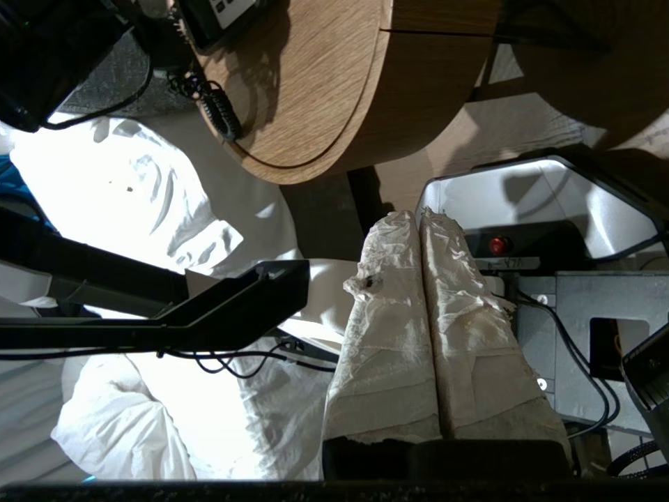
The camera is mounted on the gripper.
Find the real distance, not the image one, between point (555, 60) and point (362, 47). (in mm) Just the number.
596
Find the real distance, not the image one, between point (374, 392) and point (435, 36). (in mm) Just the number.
379
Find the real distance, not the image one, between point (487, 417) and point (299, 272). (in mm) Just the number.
356
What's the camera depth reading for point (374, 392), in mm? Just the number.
75
